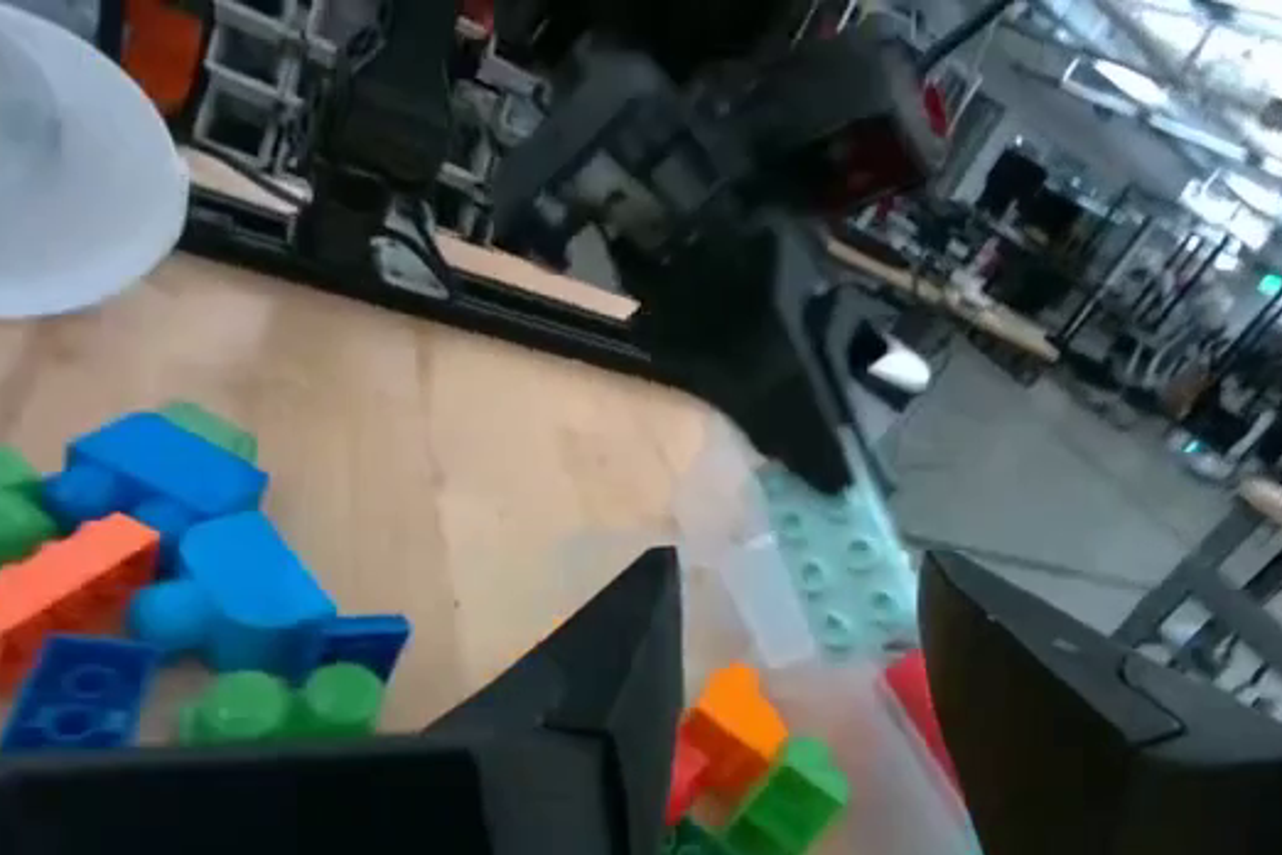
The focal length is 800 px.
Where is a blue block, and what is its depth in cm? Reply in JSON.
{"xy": [82, 691], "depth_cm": 24.9}
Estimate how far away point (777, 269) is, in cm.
23.6
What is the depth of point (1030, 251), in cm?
547.3
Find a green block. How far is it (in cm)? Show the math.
Location: (796, 799)
Endpoints: (757, 783), (822, 831)
Size in pixels = sqrt((822 - 757)^2 + (831 - 783)^2) = 81 px
Physical size ≈ 3.3 cm
Distance from the camera = focal length * physical size / size in pixels = 800 * 3.3 / 81 = 32.6 cm
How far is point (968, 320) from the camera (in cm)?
272.1
